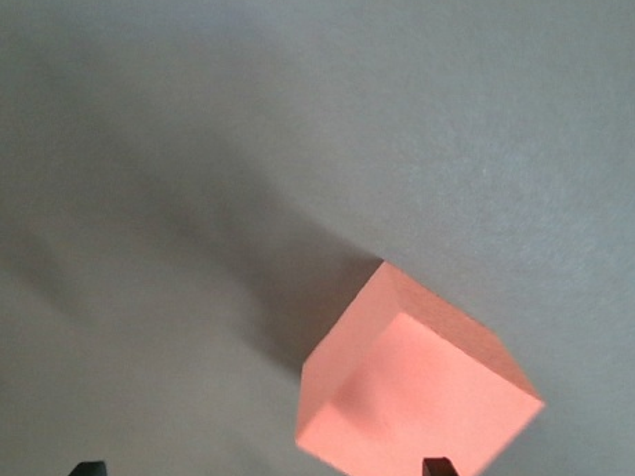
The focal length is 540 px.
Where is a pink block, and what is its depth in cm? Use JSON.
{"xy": [410, 382], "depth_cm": 17.4}
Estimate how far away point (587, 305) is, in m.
0.228
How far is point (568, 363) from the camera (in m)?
0.236
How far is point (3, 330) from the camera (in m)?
0.247
